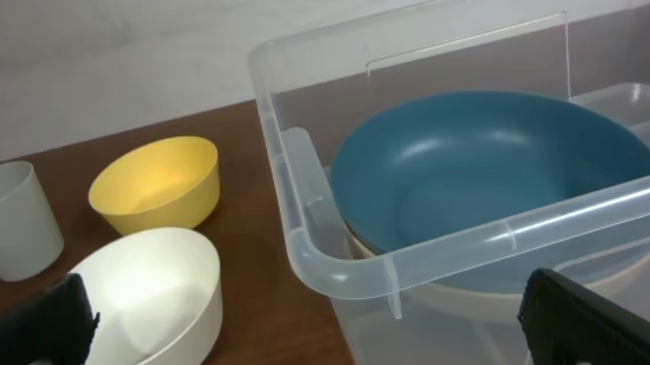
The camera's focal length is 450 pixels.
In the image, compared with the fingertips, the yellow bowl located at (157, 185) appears higher.
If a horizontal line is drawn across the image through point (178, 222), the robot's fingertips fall below it.
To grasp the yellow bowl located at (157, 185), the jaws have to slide left.
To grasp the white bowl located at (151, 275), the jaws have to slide left.
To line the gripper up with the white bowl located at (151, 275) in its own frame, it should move 12.1 cm left and 17.1 cm down.
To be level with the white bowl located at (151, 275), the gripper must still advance 18.8 cm.
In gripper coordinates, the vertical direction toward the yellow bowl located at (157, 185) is down.
